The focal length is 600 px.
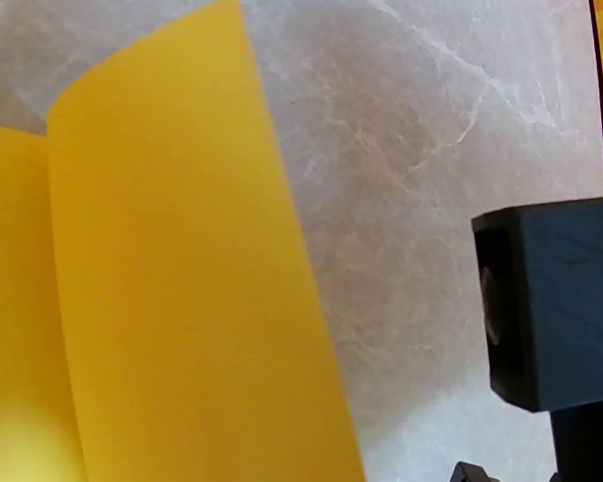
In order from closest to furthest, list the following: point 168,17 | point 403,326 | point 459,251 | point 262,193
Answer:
point 262,193, point 168,17, point 403,326, point 459,251

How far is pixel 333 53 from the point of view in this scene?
191 millimetres

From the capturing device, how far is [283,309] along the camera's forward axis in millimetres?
84

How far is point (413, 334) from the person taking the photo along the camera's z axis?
0.231 metres

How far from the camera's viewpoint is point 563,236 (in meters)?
0.106

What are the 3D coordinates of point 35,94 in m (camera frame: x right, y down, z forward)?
(-0.056, -0.032, 0.114)

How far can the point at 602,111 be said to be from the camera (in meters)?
0.546

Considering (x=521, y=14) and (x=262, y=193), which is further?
(x=521, y=14)

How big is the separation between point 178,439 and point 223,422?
0.011 meters

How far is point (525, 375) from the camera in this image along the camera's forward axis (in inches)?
4.26

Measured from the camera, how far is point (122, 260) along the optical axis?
3.91 inches

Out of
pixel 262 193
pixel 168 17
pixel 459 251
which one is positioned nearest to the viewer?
pixel 262 193

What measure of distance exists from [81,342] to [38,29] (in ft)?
0.222

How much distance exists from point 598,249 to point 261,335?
6.8 centimetres

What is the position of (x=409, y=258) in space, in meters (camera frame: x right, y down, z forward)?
(0.042, 0.007, 0.227)

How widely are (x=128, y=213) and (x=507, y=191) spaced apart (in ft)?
0.825

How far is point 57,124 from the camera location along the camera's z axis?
110mm

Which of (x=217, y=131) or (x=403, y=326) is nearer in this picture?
(x=217, y=131)

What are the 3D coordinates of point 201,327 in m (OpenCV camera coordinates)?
(-0.015, 0.013, 0.091)

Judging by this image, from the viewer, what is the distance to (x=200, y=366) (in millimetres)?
91

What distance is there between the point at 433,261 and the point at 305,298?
170 mm

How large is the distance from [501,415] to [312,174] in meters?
0.203

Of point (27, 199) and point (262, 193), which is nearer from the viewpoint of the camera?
point (262, 193)
